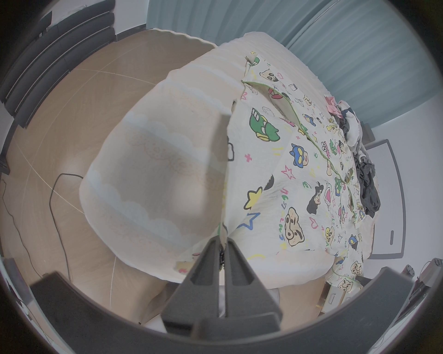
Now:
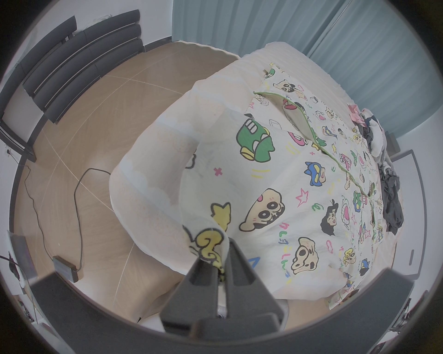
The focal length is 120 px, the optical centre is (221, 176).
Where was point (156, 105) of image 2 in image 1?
[127, 97]
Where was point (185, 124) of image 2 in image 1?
[157, 122]
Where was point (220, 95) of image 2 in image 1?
[197, 87]
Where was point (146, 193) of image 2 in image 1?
[121, 209]
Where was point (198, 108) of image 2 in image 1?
[172, 103]
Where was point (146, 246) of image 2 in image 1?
[131, 262]
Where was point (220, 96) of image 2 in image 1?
[197, 89]
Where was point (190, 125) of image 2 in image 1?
[164, 124]
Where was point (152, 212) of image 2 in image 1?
[131, 229]
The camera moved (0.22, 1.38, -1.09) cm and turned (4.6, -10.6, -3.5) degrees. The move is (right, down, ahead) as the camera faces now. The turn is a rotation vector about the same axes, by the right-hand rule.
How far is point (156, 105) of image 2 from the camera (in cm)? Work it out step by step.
In image 1: (127, 97)
Lens distortion: too large to triangulate
Depth by eye ≈ 62.6 cm
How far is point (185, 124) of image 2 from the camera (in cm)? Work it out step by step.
In image 1: (157, 122)
Lens distortion: too large to triangulate
Depth by eye ≈ 13.9 cm
